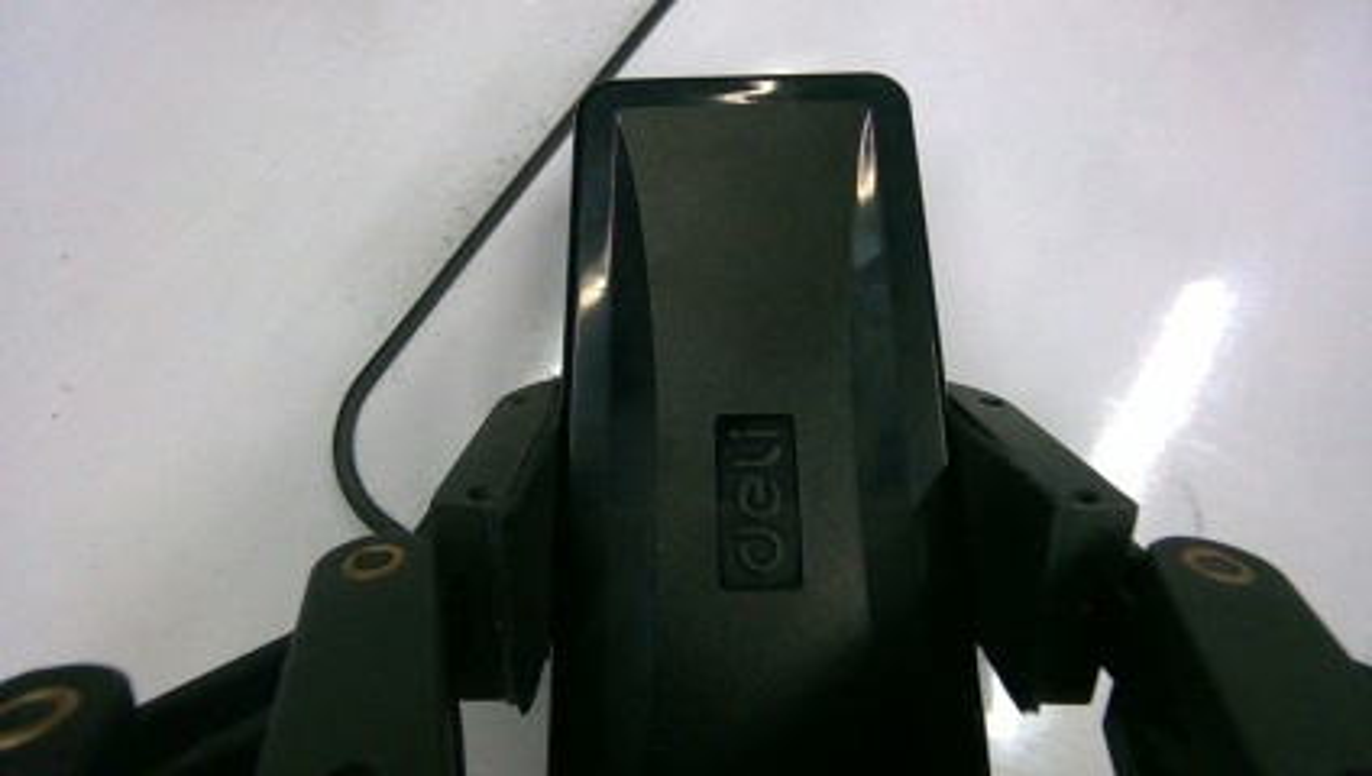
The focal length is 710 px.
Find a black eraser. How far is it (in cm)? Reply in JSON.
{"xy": [752, 421], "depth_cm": 7.9}
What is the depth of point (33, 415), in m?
0.128
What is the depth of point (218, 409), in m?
0.127
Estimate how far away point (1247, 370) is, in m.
0.118
